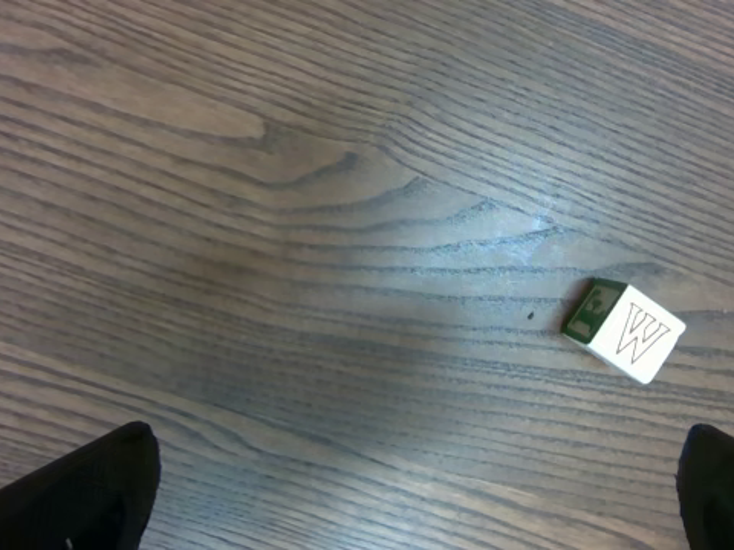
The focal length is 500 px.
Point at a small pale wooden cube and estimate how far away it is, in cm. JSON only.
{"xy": [629, 330], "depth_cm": 19.5}
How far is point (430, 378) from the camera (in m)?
0.22
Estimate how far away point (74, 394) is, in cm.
20.6
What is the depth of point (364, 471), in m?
0.22
